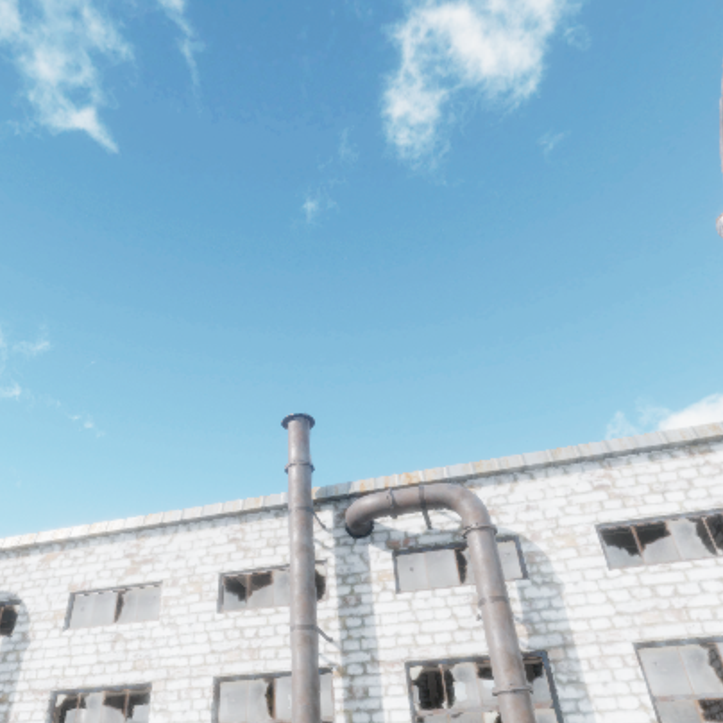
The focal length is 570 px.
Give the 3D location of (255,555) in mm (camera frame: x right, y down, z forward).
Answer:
(-2769, 5087, 13991)

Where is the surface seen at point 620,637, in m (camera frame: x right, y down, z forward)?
(5.11, 5.62, 11.44)

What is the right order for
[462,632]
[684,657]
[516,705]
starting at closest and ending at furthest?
1. [516,705]
2. [462,632]
3. [684,657]

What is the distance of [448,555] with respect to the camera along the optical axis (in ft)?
63.5

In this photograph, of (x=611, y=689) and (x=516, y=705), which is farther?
(x=611, y=689)

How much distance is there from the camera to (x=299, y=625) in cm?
1143

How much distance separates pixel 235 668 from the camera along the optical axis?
1227 cm

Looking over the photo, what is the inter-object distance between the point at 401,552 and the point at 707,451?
7121 mm

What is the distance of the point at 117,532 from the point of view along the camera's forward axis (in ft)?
49.4

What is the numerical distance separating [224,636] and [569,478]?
9.03 meters

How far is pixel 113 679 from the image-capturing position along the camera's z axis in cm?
1258

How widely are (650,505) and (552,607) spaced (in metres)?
3.19

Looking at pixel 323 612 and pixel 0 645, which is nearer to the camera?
pixel 323 612

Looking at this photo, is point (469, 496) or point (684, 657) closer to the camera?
point (469, 496)

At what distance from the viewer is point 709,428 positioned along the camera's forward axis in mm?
13680

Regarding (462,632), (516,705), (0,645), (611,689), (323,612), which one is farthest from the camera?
(0,645)

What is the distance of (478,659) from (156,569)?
8.42 meters

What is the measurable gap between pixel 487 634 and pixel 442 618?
1.56m

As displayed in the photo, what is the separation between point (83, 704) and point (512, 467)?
3068 centimetres

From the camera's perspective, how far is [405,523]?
544 inches

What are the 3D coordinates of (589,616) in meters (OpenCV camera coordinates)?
(4.65, 5.35, 11.78)

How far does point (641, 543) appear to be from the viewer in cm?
1864

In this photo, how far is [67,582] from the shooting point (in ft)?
47.6
